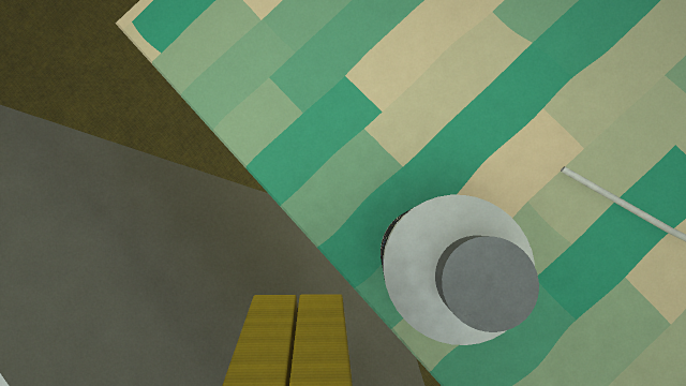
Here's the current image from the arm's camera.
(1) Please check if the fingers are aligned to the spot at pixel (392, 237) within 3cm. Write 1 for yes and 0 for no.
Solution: 0
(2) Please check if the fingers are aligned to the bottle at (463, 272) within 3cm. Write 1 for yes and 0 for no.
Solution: 0
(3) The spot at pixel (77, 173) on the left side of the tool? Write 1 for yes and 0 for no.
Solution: 1
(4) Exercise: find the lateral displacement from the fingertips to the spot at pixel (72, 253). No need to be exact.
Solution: Left by 16cm.
